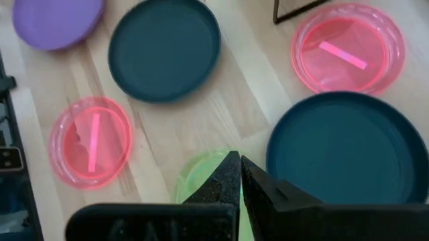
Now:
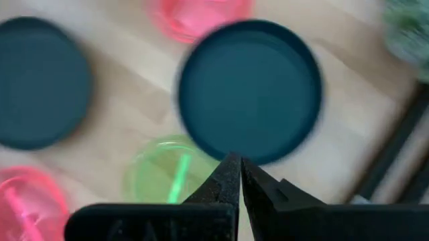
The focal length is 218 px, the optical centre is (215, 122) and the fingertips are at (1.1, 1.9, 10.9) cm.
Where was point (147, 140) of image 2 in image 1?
[222, 145]
